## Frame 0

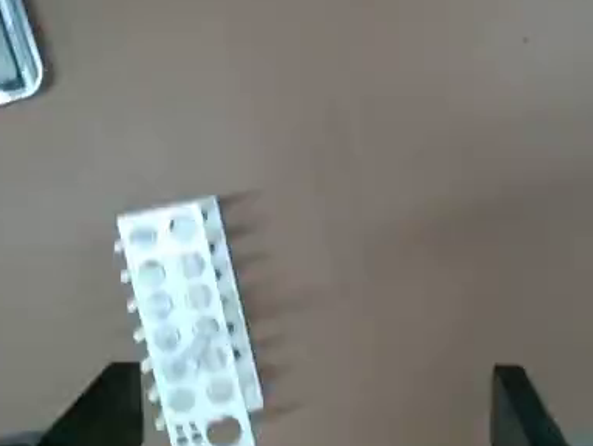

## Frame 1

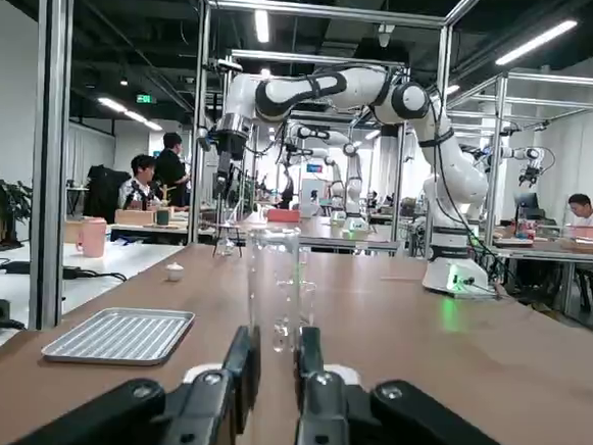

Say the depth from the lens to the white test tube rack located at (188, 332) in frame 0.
Approx. 52.9 centimetres.
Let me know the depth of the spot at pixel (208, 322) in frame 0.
Approx. 52.8 centimetres.
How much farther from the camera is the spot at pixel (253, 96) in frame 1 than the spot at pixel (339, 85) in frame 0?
43.0 centimetres.
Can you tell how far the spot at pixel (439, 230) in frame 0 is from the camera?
Approx. 61.3 centimetres.
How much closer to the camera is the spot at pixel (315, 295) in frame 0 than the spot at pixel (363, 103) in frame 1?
46.4 centimetres.
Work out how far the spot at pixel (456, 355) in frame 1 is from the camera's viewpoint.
Approx. 74.5 centimetres.
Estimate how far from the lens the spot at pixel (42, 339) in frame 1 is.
Approx. 70.1 centimetres.
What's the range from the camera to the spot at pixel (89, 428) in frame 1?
Approx. 9.0 centimetres.
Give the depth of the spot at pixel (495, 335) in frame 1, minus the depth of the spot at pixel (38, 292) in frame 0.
24.2 centimetres.
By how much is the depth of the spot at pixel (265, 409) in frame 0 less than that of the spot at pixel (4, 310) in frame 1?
10.4 centimetres.
